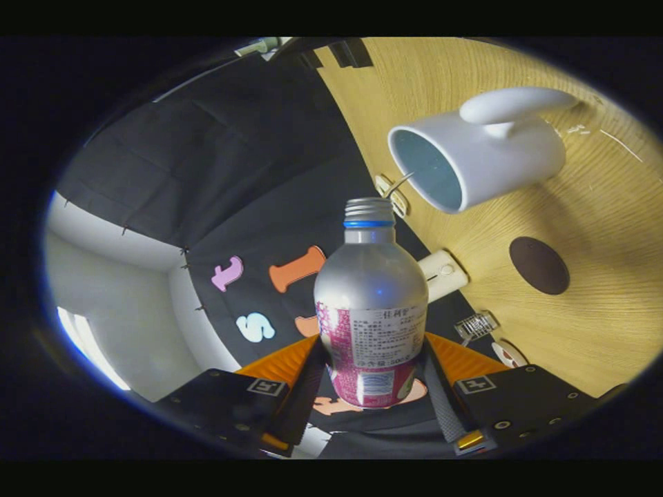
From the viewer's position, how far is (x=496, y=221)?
7.21 inches

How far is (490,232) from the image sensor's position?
0.208 meters

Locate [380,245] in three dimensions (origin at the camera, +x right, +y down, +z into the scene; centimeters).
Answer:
(2.4, -0.2, 10.8)

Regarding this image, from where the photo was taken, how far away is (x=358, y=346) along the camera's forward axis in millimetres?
100

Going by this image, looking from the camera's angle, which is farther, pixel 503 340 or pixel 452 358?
pixel 503 340

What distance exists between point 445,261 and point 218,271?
1.127 metres

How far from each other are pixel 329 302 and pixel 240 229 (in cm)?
109.7

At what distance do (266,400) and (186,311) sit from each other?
6.866ft

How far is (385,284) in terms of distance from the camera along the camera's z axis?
97mm

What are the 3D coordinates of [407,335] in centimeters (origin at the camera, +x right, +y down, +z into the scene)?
(3.6, 5.0, 10.0)

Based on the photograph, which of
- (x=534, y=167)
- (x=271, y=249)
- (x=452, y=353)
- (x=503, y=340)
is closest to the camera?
(x=534, y=167)

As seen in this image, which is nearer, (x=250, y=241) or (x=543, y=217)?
(x=543, y=217)

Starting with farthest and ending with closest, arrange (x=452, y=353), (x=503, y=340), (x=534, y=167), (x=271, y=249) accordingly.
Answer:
(x=271, y=249)
(x=503, y=340)
(x=452, y=353)
(x=534, y=167)

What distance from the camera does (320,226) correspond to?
38.55 inches

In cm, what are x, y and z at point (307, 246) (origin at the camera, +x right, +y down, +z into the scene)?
(-10.5, -0.9, 98.2)

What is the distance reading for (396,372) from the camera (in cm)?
10.1

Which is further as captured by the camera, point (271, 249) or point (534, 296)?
point (271, 249)

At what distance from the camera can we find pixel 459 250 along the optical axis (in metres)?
0.348

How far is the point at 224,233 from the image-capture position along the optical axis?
1.110 m

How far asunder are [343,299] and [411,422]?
108.8 centimetres

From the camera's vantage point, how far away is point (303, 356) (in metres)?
0.107

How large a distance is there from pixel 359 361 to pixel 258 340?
1074mm

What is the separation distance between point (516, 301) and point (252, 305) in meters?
1.060
